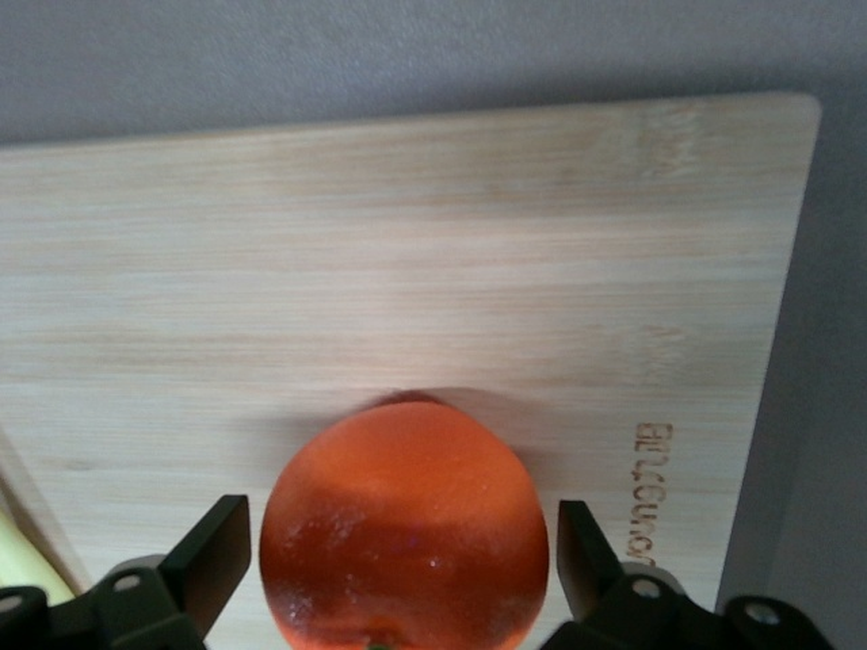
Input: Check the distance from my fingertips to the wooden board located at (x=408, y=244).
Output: 3 in.
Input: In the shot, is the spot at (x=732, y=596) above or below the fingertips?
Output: Below.
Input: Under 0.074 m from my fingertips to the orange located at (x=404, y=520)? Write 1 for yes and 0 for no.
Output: 1
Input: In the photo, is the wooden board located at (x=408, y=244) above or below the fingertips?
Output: Above.
